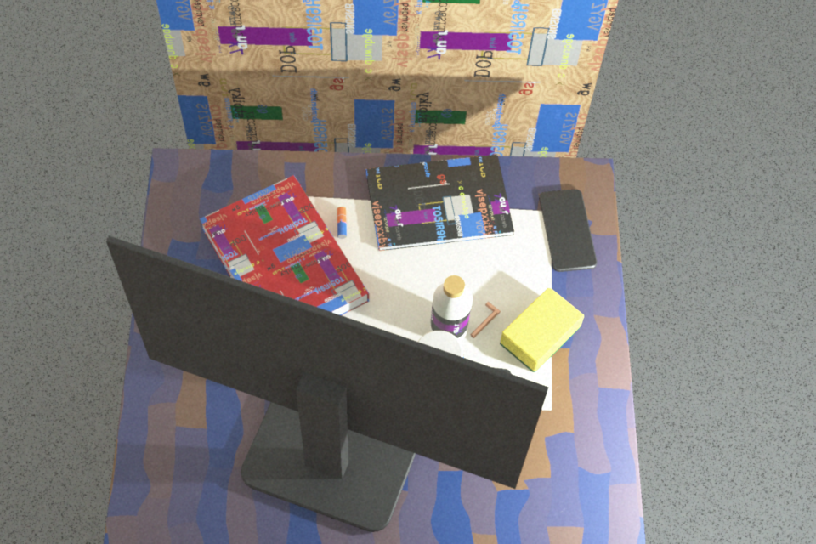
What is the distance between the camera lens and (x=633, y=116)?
2.93 metres

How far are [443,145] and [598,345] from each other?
706 millimetres

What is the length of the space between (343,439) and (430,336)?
183 mm

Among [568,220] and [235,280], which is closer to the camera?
[235,280]

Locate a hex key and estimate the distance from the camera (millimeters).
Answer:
(486, 320), 1855 millimeters

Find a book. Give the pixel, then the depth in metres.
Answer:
(285, 248), 1.878 metres

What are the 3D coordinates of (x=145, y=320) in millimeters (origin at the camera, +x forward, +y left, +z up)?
(1553, 326, -60)

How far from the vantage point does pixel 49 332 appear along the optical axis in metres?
2.62

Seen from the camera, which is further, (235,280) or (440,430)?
(440,430)

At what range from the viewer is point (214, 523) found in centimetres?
170.7

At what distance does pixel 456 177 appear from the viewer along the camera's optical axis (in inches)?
77.50

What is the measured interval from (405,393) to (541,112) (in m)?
1.00

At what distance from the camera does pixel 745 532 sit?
2461 mm

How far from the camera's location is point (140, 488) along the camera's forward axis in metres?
1.73

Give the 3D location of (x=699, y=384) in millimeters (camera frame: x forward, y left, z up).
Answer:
(2609, -610, -235)

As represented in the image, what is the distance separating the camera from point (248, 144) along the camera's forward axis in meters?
2.42

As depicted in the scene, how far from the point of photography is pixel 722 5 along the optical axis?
3.10 metres

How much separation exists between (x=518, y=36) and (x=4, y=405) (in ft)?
4.20

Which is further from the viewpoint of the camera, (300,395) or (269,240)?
(269,240)
